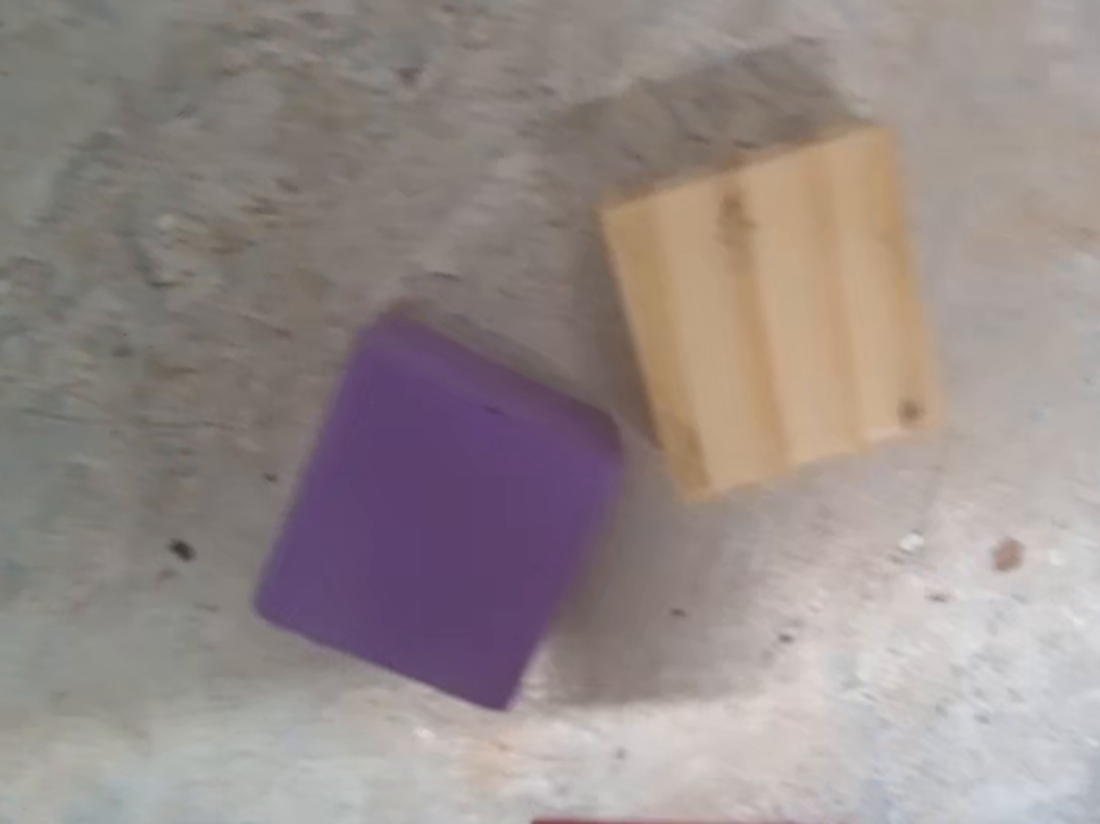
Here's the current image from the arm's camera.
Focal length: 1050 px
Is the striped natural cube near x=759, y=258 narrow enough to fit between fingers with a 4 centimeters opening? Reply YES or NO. YES
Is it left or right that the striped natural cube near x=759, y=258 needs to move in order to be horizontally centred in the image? Left
